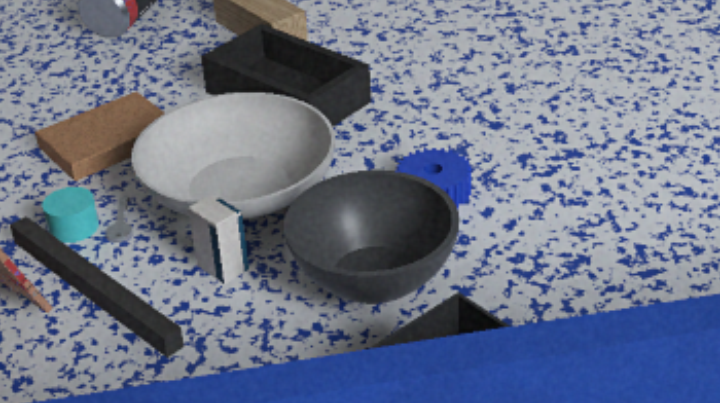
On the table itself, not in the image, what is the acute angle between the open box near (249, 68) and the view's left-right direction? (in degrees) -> 41
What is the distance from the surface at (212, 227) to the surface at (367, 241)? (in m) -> 0.11
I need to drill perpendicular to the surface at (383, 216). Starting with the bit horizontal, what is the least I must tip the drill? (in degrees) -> 36
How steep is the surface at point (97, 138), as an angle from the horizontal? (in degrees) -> 0
